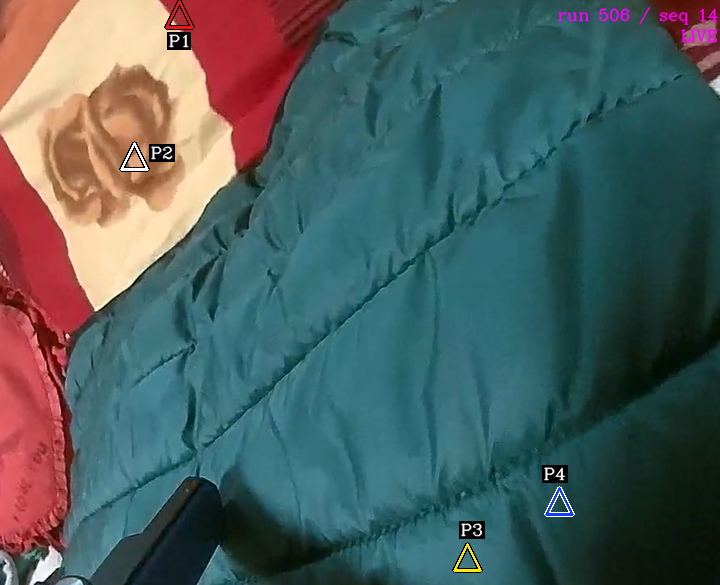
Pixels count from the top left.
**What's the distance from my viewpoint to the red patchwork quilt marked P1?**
about 328 mm

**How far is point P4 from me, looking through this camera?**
about 69 mm

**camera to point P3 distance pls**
about 77 mm

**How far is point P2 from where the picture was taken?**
about 393 mm

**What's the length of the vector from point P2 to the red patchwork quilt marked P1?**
about 128 mm

